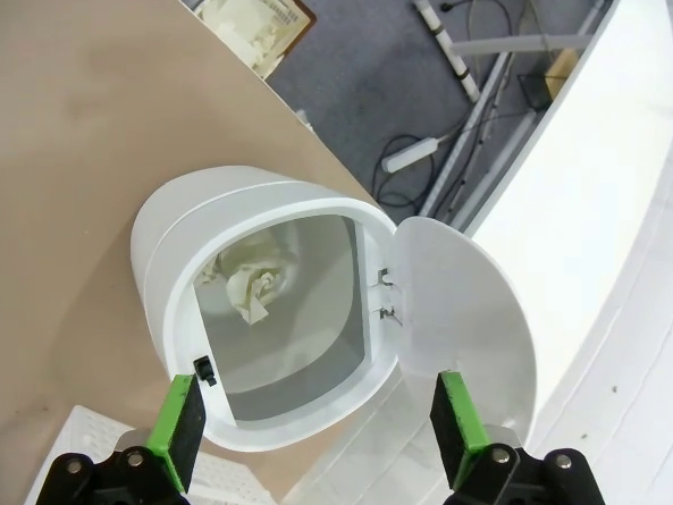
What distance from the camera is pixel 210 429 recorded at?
0.178 metres

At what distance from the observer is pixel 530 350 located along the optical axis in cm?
11.7

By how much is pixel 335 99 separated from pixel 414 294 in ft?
4.031

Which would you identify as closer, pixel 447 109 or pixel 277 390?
pixel 277 390

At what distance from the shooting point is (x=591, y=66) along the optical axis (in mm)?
535

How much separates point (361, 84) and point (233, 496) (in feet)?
4.325

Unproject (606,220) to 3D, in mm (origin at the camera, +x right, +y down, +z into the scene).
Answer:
(548, -68, 711)

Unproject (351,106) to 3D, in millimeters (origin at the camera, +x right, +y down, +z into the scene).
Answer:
(51, -497, 1343)

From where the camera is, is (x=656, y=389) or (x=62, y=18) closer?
(x=62, y=18)

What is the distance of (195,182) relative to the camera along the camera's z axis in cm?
23.7

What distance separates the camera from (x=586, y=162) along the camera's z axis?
59.2 cm

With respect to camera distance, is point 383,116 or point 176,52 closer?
point 176,52

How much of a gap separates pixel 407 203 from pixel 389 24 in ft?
2.275

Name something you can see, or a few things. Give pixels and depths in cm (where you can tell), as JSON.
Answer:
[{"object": "crumpled white paper", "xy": [253, 289]}, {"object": "white bin", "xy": [178, 269], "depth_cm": 15.6}]

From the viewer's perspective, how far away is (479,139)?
67.61 inches

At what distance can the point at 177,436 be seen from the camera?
0.098 meters

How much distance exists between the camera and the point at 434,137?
157.8cm

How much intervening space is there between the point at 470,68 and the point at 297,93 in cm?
82.8
